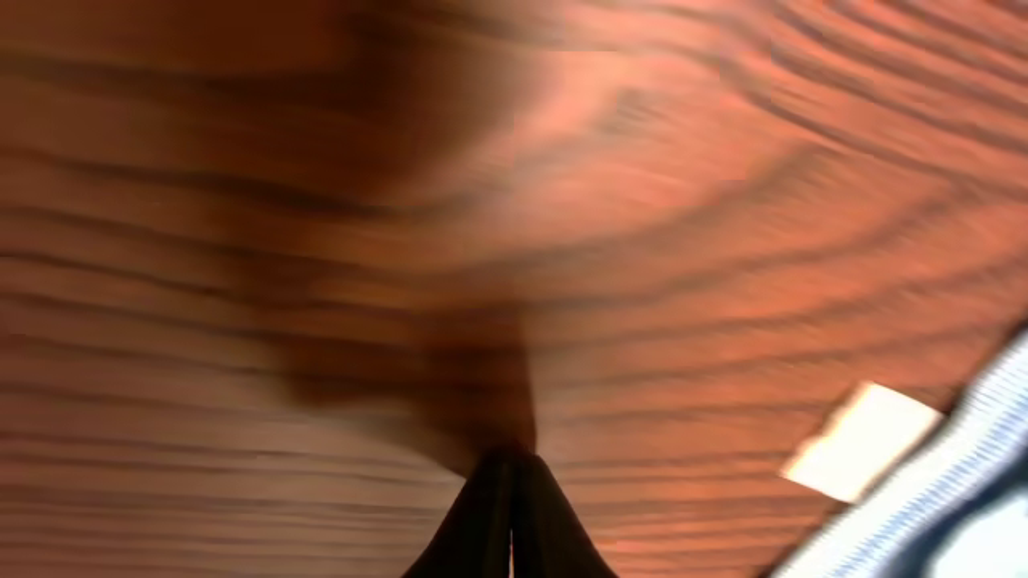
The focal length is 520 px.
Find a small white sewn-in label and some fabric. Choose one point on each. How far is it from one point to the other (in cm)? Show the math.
Small white sewn-in label: at (879, 424), depth ~ 10.4 cm
Fabric: at (884, 540), depth ~ 11.8 cm
Difference in the image plane ~ 3.2 cm
Depth difference = 11.8 - 10.4 = 1.4 cm
Total distance = sqrt(difference in the image plane**2 + depth difference**2) = sqrt(3.2**2 + 1.4**2) = 3.5 cm
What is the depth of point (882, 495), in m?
0.11
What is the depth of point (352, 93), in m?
0.07
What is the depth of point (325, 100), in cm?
6.7
